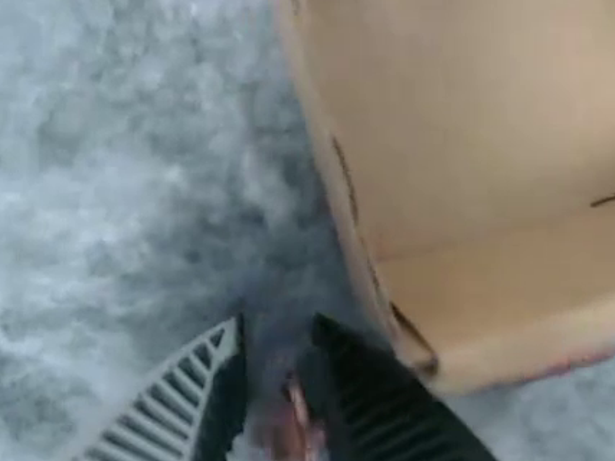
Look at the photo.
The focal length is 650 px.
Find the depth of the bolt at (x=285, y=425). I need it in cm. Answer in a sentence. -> The bolt at (x=285, y=425) is at a depth of 12.6 centimeters.
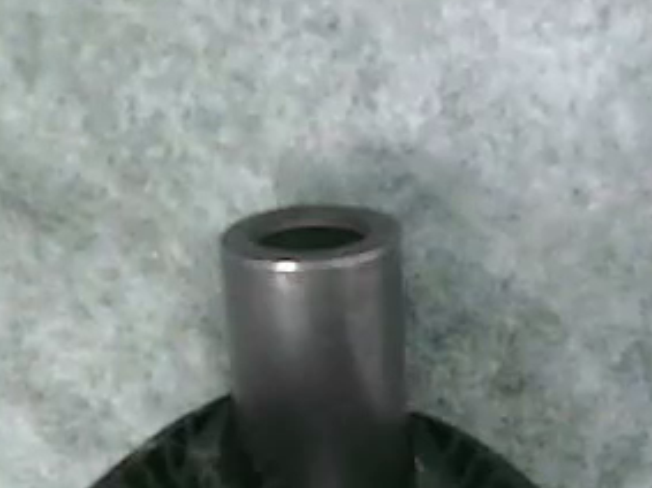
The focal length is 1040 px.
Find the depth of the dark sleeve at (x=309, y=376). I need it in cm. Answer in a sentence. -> The dark sleeve at (x=309, y=376) is at a depth of 10.4 centimeters.
